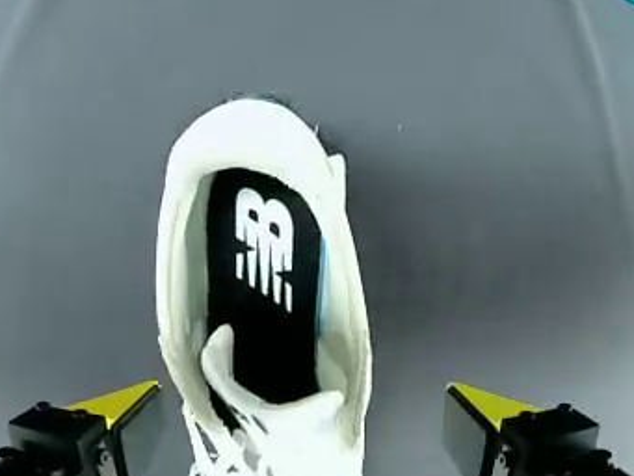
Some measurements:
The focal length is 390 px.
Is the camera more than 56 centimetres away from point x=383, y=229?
No
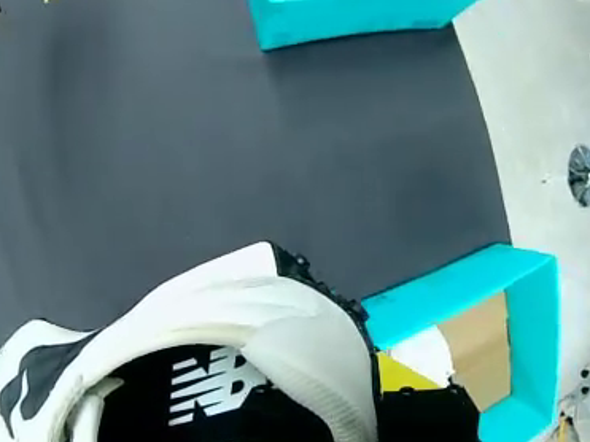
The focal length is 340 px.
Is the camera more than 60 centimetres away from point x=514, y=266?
No
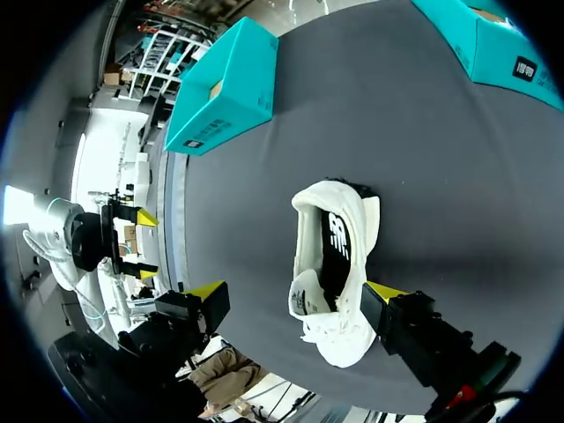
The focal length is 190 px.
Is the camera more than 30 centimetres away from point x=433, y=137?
No
